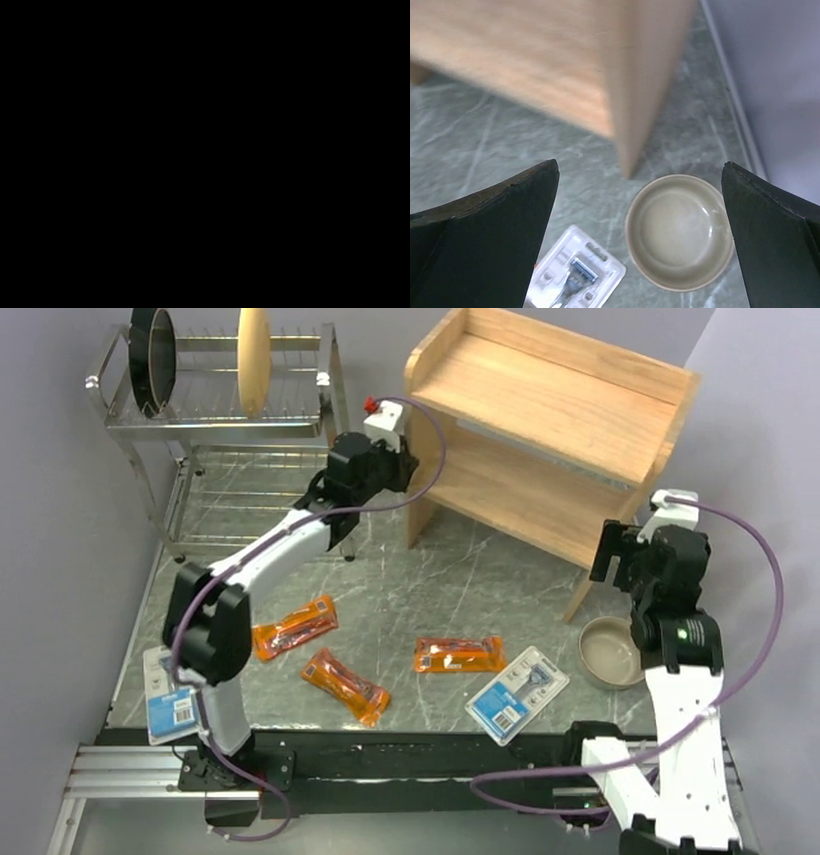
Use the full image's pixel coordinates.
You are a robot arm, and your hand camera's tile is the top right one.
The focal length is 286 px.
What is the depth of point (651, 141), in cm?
46.0
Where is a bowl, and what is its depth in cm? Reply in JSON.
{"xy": [680, 232], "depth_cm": 41.8}
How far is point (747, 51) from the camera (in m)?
0.494
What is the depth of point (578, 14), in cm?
26.8
